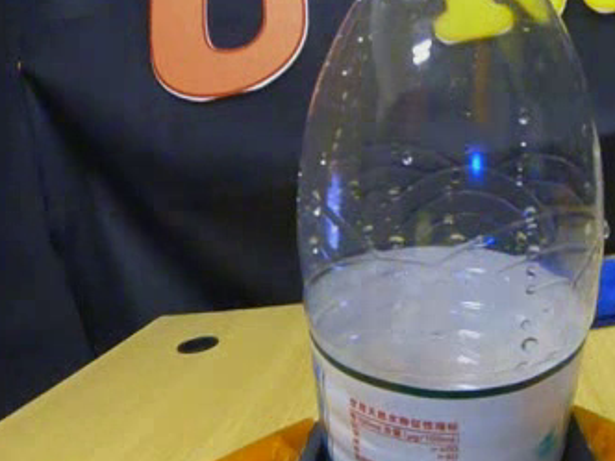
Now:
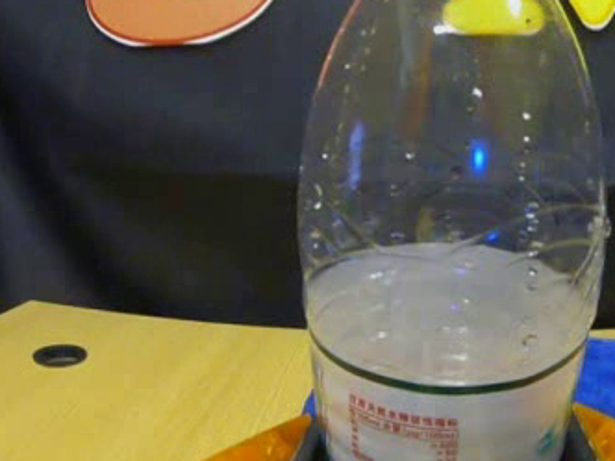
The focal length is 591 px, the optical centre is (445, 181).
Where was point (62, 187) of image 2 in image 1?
[170, 220]
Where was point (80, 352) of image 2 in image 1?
[213, 340]
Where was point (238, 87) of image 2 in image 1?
[293, 117]
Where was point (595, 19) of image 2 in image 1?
[553, 12]
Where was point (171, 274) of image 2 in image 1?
[273, 270]
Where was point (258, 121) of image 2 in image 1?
hidden
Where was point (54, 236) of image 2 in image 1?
[170, 263]
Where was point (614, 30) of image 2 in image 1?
[570, 17]
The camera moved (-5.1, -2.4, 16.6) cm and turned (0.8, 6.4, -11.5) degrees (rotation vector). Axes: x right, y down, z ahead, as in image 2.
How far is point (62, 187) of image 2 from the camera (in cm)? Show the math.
Same point in image 1: (170, 220)
Lens distortion: too large to triangulate
Depth ~ 59.5 cm
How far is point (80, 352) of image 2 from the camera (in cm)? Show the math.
Same point in image 1: (213, 340)
Lens distortion: too large to triangulate
Depth ~ 45.5 cm
